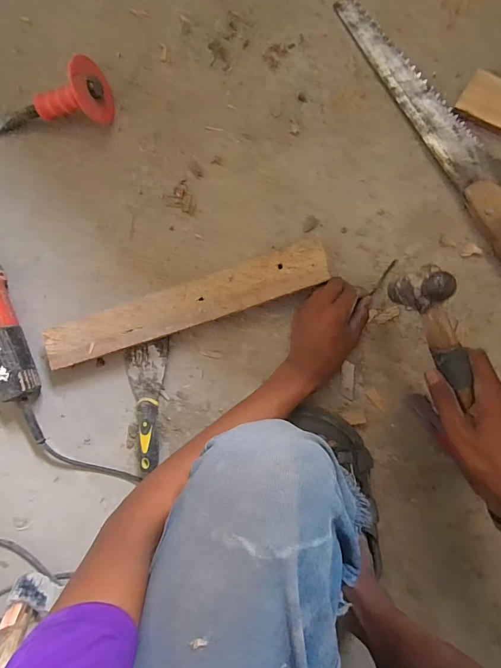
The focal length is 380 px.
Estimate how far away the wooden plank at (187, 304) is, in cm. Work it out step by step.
Endpoints: (46, 356), (327, 257)
Physical span: about 40.3 cm
Span in pixels = sqrt((327 - 46)^2 + (356 - 257)^2) = 298 px
Distance from the camera = focal length * physical span / span in pixels = 380 * 40.3 / 298 = 51.4 cm
